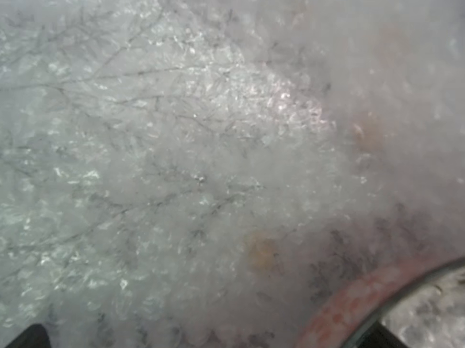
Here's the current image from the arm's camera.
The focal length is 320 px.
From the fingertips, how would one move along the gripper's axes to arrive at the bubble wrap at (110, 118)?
left 3.3 cm, up 4.5 cm and forward 4.9 cm
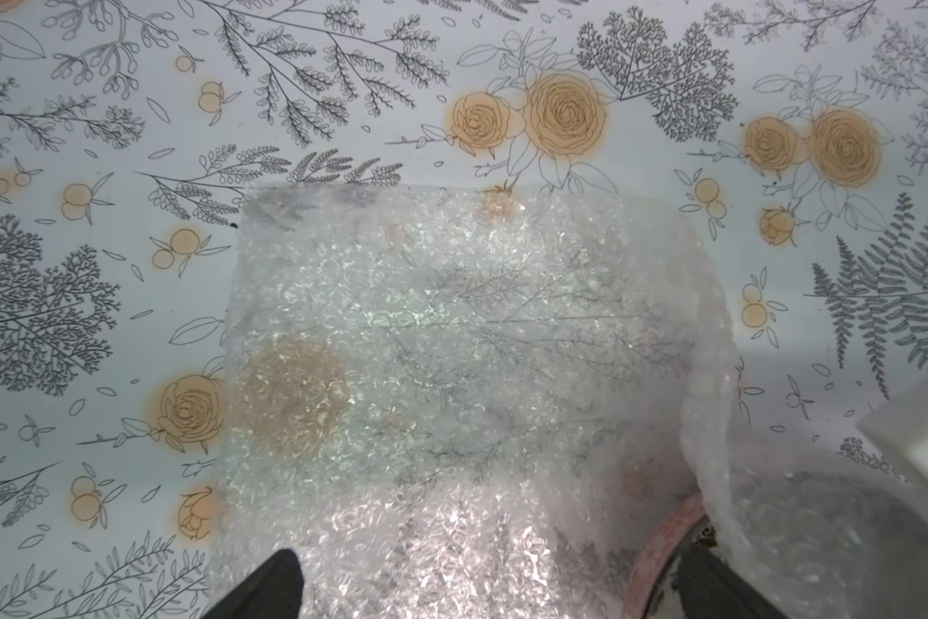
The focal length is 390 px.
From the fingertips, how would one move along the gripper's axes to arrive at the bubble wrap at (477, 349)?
left 0.3 cm, up 0.7 cm and forward 9.2 cm
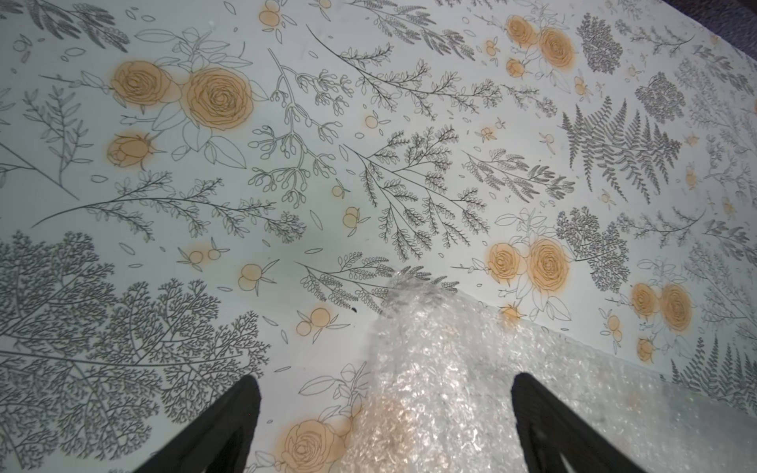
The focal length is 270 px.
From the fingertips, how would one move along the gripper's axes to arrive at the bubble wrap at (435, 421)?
right 3.4 cm, down 9.0 cm and forward 4.1 cm
